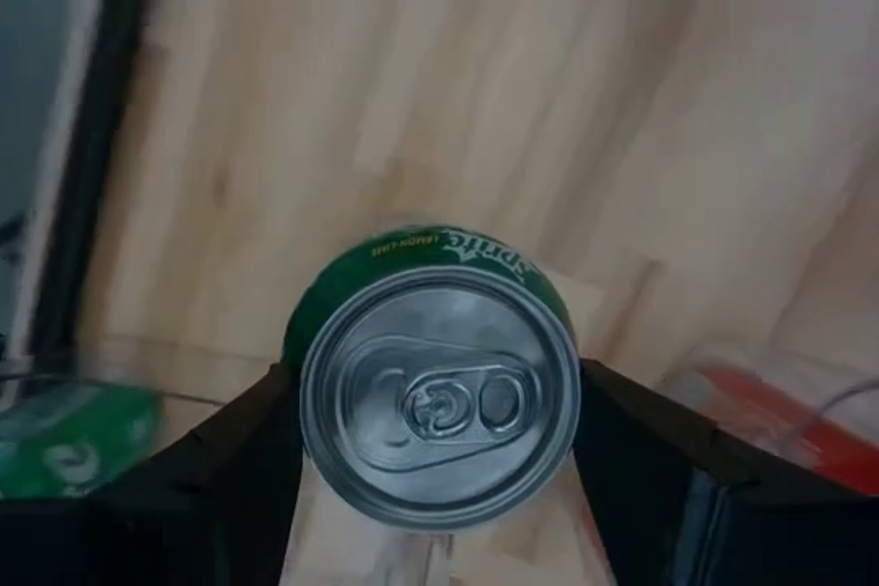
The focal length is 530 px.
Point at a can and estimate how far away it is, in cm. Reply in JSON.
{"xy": [430, 332], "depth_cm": 9.9}
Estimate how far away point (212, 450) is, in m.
0.07
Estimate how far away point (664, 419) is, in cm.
7.8
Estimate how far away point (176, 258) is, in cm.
31.9
